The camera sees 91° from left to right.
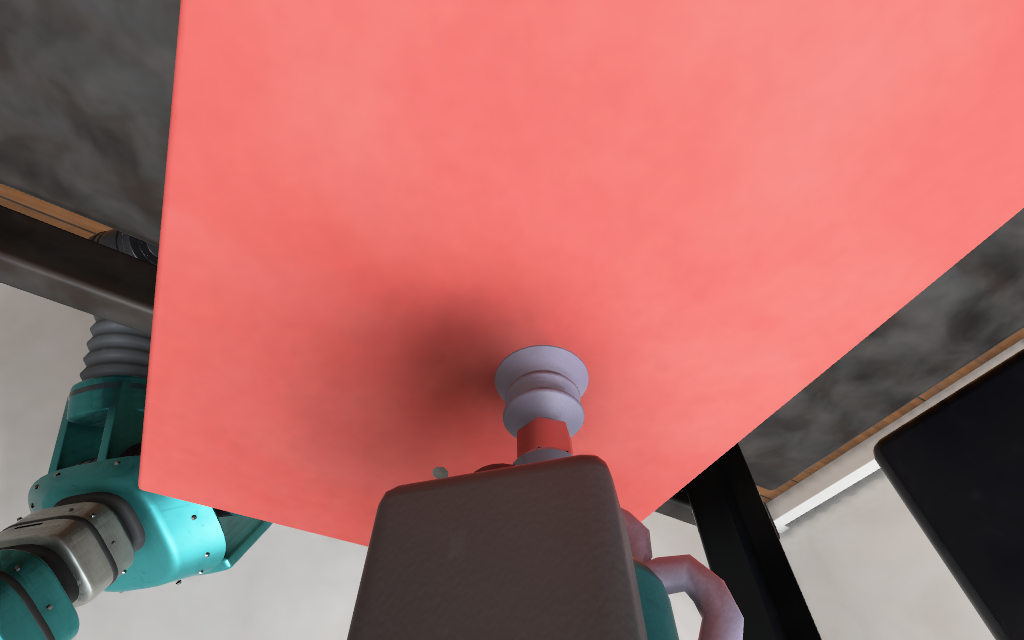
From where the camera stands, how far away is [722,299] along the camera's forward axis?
0.12 metres

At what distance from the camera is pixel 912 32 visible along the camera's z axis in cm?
8.5

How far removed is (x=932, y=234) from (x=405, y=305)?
11.6 cm

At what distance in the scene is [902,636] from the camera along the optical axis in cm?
152.9

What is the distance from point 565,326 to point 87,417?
2.711 ft

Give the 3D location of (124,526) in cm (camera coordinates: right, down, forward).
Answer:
(-42.8, 22.8, 56.0)

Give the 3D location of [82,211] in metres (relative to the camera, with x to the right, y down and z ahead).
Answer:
(-0.327, -0.083, 0.386)

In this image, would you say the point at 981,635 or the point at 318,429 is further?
the point at 981,635

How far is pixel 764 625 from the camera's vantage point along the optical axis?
0.38 metres

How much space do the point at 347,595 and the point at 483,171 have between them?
1.24m

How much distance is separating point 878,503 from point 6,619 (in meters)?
2.16

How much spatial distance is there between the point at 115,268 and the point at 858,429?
27.77 inches

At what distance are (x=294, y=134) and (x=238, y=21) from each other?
19mm

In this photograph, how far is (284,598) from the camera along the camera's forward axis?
1043 millimetres

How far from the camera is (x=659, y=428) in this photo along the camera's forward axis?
0.480 feet

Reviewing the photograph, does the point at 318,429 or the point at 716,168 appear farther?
the point at 318,429

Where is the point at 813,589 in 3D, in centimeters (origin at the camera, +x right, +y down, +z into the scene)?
(107.6, 96.2, 181.1)

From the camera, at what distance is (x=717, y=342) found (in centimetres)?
12.6

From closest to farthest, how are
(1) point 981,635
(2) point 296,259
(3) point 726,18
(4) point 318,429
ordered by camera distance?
(3) point 726,18
(2) point 296,259
(4) point 318,429
(1) point 981,635

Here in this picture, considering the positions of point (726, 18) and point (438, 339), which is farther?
point (438, 339)

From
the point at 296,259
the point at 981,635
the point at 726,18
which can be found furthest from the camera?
the point at 981,635

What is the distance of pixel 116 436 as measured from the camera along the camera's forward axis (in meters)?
0.67

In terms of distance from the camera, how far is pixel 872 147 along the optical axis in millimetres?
97
